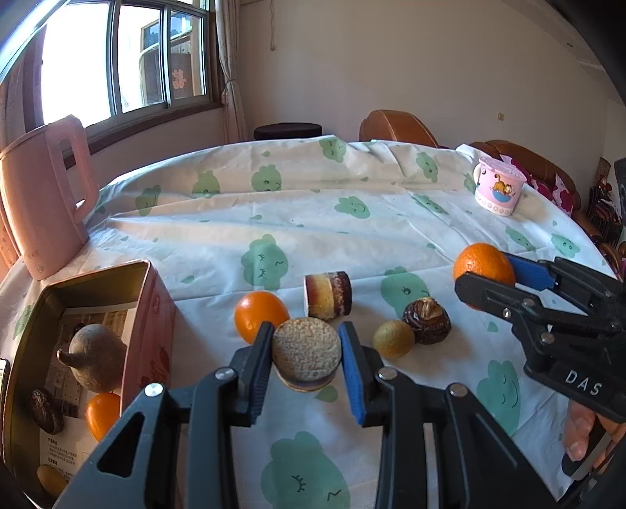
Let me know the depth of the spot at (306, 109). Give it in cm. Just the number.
199.2

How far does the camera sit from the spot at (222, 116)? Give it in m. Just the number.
1.804

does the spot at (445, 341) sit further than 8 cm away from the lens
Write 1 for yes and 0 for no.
1

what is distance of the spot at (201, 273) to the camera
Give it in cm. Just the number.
20.6

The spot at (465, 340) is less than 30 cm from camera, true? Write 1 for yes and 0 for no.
1

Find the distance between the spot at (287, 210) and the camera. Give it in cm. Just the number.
29.4

